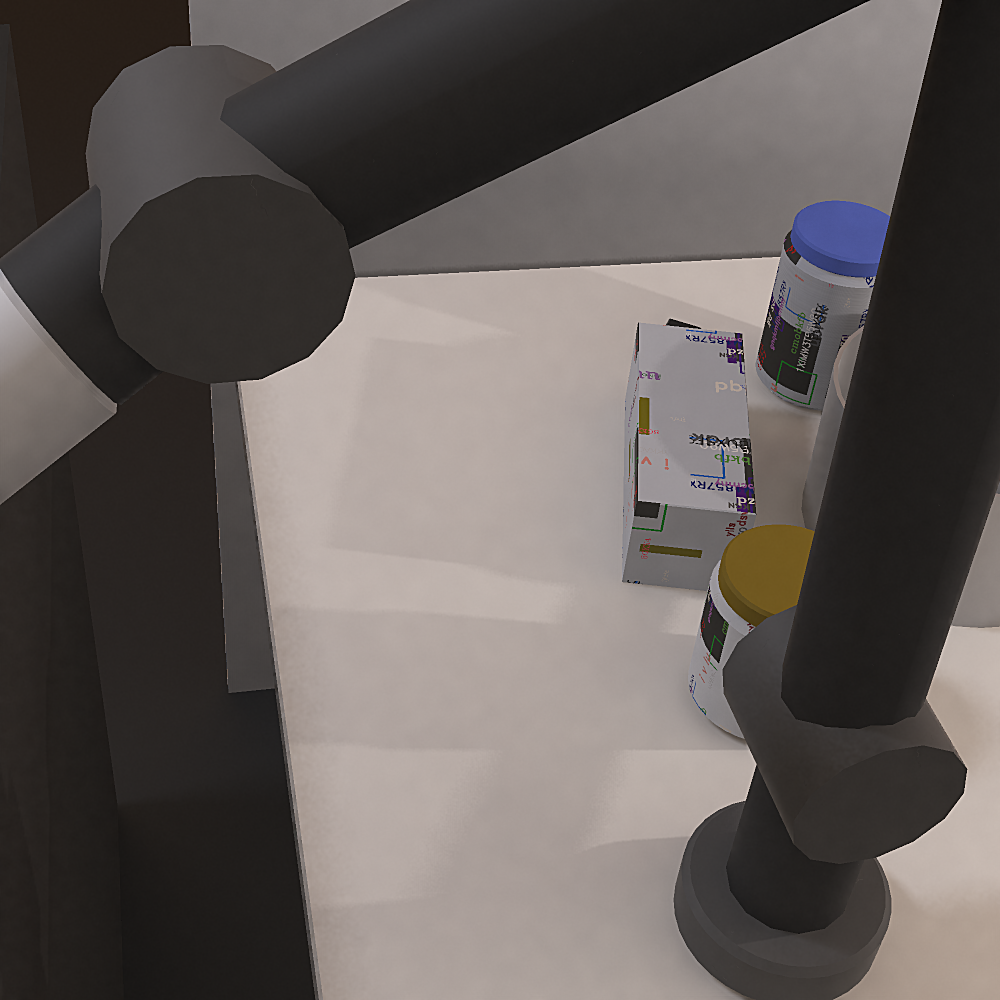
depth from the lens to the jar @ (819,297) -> Around 1.113 m
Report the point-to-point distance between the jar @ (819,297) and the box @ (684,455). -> Around 0.185 m
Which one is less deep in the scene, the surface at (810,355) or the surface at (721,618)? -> The surface at (721,618)
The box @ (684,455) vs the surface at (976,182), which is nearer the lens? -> The surface at (976,182)
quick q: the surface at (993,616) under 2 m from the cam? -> Yes
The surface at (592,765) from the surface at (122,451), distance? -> Around 1.328 m
